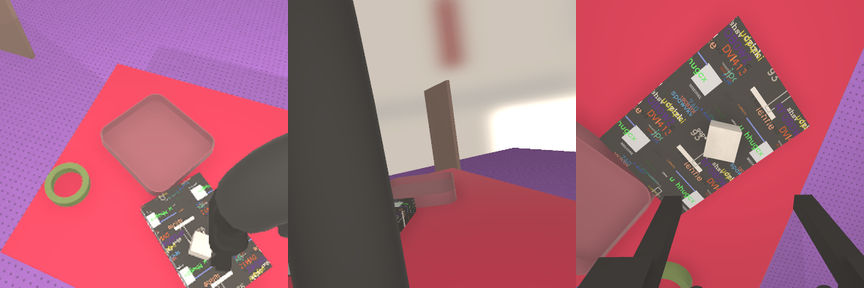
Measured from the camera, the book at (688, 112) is 25.3 centimetres away.
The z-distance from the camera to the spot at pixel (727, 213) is 34.1 centimetres.
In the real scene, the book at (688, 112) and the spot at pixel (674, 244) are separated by 26.4 centimetres, point to point.
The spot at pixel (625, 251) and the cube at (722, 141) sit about 31.9 centimetres from each other.
